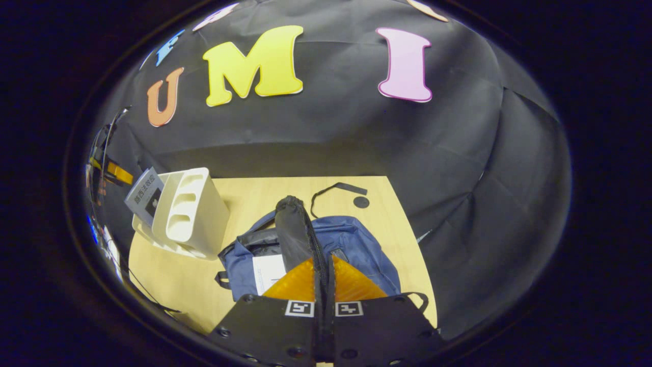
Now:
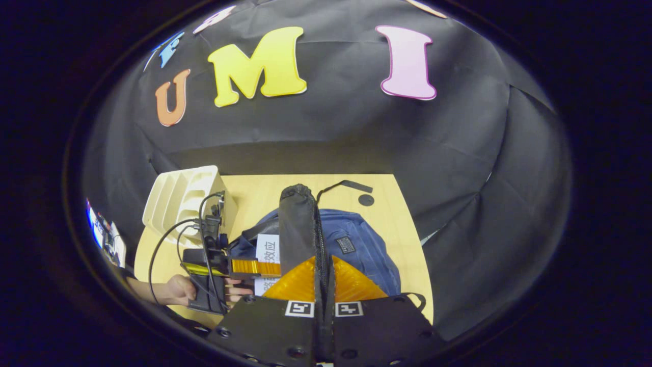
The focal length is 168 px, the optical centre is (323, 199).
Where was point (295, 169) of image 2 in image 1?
[288, 171]
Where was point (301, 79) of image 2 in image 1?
[298, 79]
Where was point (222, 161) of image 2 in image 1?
[212, 163]
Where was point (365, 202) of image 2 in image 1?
[361, 204]
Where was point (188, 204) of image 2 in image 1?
[178, 209]
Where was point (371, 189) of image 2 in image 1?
[365, 191]
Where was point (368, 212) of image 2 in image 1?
[363, 214]
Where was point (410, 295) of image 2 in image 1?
[411, 295]
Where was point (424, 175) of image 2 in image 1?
[417, 176]
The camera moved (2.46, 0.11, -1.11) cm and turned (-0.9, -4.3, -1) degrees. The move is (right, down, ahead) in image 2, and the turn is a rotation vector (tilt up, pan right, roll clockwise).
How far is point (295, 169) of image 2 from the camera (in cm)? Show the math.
Same point in image 1: (288, 171)
Lens distortion: small
Corrected for the turn = (288, 171) rotated by (0.9, 4.3, 1) degrees = (301, 168)
Disparity in x = 301 - 295 = 6 px, too small to triangulate
Depth by eye ~ 66.4 cm
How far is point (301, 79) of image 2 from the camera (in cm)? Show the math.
Same point in image 1: (298, 79)
Lens distortion: too large to triangulate
Depth by eye ~ 37.8 cm
